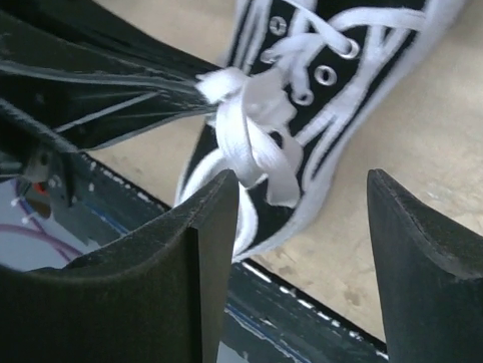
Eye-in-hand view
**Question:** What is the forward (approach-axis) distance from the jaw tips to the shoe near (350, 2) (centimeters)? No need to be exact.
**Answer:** 7 centimeters.

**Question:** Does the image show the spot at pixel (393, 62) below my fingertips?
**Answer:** No.

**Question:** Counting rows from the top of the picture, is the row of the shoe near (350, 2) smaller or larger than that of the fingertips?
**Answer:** Smaller.

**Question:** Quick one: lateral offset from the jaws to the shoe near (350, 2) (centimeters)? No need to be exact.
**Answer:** Right 2 centimeters.

